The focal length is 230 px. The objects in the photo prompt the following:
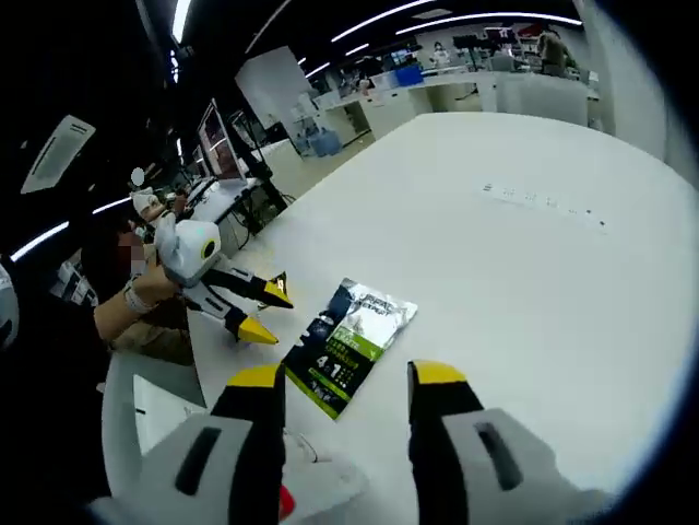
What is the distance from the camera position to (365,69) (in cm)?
346.3

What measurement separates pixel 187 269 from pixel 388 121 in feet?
9.294

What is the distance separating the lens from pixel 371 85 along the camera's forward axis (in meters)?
2.480

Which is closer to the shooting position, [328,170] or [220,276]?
[220,276]

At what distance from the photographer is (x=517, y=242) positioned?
0.244m

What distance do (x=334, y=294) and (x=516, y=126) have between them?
2.339 ft

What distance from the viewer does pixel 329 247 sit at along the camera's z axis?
40.5 centimetres

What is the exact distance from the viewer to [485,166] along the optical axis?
15.15 inches

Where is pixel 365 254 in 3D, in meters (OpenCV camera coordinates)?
(0.028, -0.011, 0.355)

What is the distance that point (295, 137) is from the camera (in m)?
3.796

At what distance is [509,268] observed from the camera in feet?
0.746

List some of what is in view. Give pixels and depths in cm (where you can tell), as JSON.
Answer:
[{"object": "sachet", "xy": [352, 345], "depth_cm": 25.2}, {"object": "bottle", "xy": [328, 481]}]

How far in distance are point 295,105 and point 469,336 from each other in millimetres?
4593

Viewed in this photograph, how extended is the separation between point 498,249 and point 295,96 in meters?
4.636

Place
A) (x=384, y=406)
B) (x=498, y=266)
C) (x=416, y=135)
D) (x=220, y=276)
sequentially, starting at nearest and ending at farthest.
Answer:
(x=384, y=406)
(x=498, y=266)
(x=220, y=276)
(x=416, y=135)

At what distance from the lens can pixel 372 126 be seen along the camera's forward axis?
2612 millimetres

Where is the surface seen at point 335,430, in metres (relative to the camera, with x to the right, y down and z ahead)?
(-0.012, 0.172, 0.188)

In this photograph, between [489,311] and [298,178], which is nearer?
[489,311]
